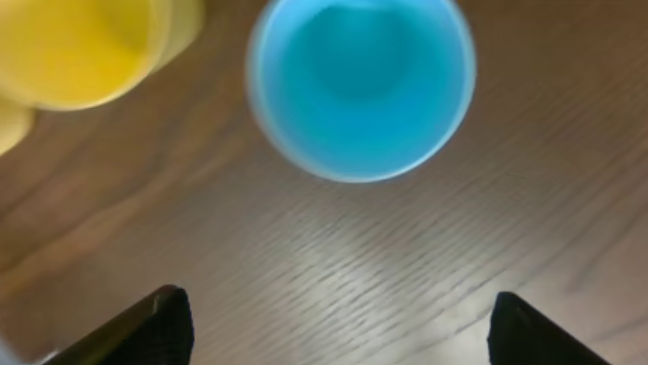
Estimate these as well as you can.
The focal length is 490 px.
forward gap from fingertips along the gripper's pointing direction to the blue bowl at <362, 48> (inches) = 6.8
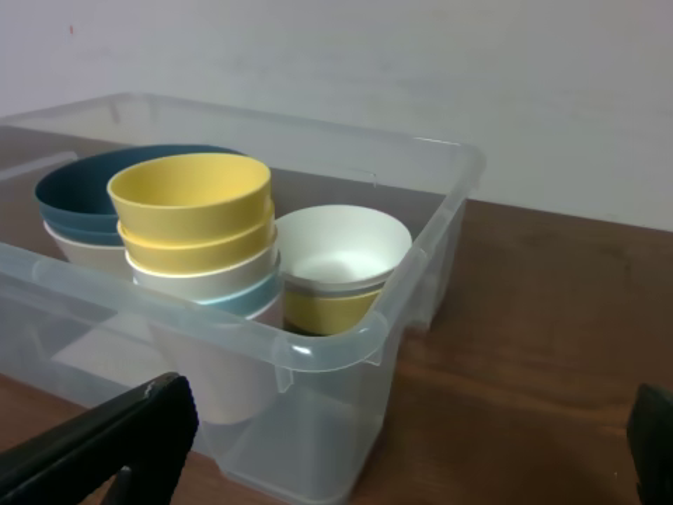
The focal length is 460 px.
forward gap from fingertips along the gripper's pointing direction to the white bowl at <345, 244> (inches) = 11.2
